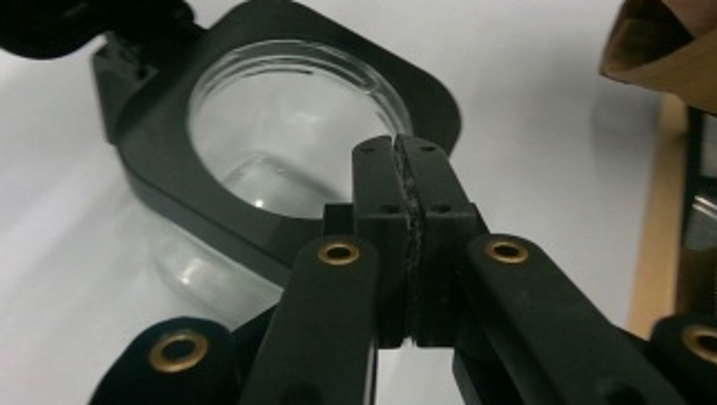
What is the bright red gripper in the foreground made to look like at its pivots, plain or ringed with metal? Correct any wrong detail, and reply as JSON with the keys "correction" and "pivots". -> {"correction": "The gripper is black, not bright red.", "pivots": "ringed with brass-coloured metal"}
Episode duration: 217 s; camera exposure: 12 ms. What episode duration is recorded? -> The recorded episode duration is 217 s.
Judging from the image, how far is the spot at (x=401, y=359) from the black collar at (x=221, y=230), in millimetres? -> 104 mm
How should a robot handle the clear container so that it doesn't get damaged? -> Grip it gently and steadily around its sides and set it down softly, since it may be breakable.
From this vantage point, how far off is the spot at (x=504, y=130), in millimetres? -> 256 mm
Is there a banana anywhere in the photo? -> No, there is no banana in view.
